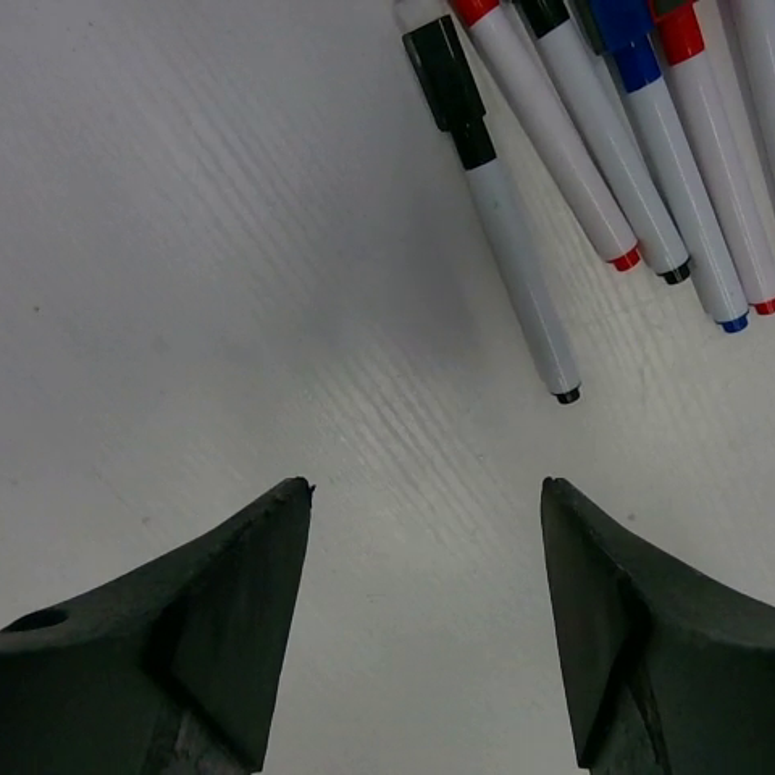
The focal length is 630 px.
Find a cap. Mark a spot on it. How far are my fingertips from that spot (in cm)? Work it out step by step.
Where the fingertips would meet: pixel (432, 497), depth ≈ 14.8 cm
Cap: pixel (433, 49), depth ≈ 14.4 cm
Forward = object depth - fingertip depth = 14.4 - 14.8 = -0.4 cm
Right of the fingertips ≈ 0.0 cm
Down from the fingertips ≈ -10.3 cm
Distance = √(forward² + right² + down²) = √((-0.4)² + 0.0² + (-10.3)²) = 10.3 cm
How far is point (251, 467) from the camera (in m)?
0.197
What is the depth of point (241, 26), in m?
0.151
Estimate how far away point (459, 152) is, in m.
0.156
